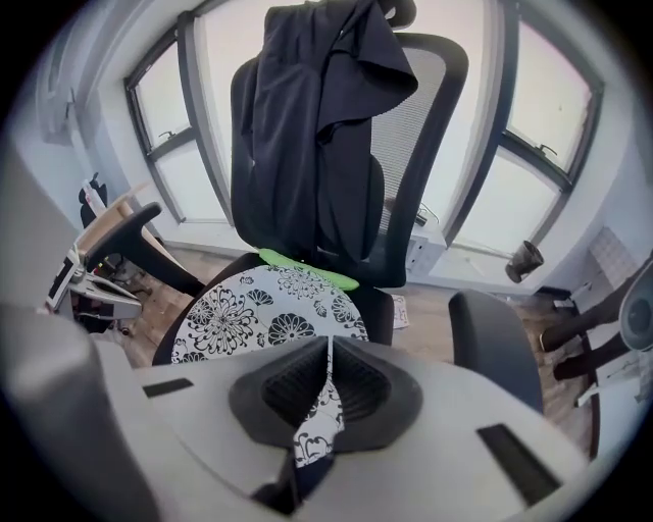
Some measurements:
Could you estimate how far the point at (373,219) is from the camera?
25.2 cm.

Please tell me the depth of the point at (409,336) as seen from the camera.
70.7 cm.

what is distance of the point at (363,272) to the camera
31.0 cm.

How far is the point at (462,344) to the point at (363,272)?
23.1 cm.

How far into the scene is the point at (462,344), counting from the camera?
8.5 cm.

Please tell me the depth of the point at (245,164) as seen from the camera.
30.1 cm.

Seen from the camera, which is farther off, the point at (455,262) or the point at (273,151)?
The point at (455,262).

